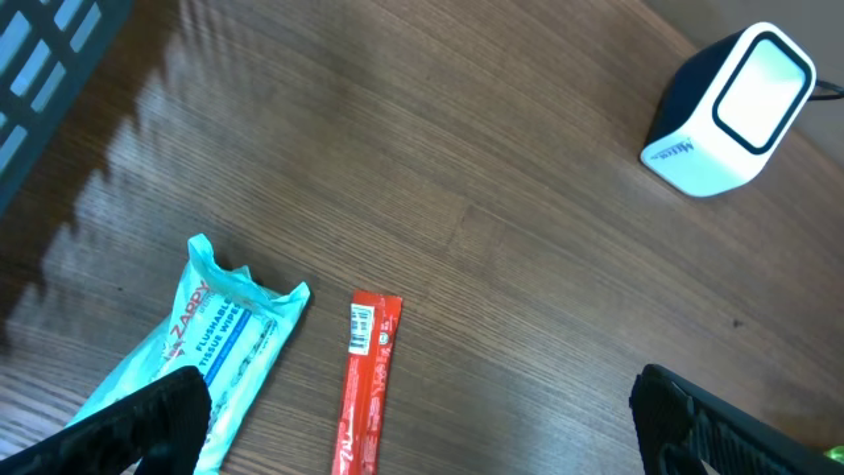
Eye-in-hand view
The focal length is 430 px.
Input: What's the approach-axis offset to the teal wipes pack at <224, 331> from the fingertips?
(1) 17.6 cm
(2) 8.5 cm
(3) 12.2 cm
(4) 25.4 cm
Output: (3) 12.2 cm
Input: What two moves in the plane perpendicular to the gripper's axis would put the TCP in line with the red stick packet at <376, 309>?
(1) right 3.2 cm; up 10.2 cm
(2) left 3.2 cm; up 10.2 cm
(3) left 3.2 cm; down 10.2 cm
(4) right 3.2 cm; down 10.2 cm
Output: (3) left 3.2 cm; down 10.2 cm
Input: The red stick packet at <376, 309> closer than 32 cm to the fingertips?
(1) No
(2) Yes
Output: (2) Yes
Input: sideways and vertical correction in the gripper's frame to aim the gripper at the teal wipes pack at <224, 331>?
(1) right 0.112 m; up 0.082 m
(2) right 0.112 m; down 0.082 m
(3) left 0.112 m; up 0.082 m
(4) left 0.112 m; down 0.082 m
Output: (4) left 0.112 m; down 0.082 m
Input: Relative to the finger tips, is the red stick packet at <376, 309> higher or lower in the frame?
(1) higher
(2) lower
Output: (1) higher
